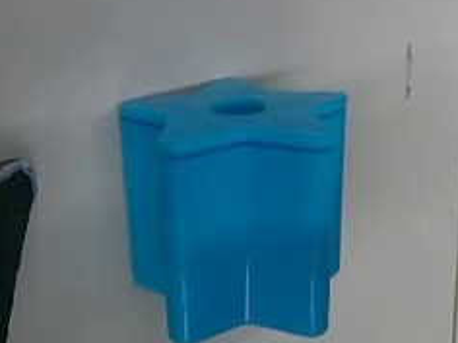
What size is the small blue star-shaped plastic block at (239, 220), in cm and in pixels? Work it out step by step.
True span: about 3.7 cm
Edge pixels: (231, 80), (246, 324)
Span in the image = sqrt((246 - 231)^2 + (324 - 80)^2) = 244 px
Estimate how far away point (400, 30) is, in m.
0.17
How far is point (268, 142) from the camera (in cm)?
10.2
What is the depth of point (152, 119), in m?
0.11
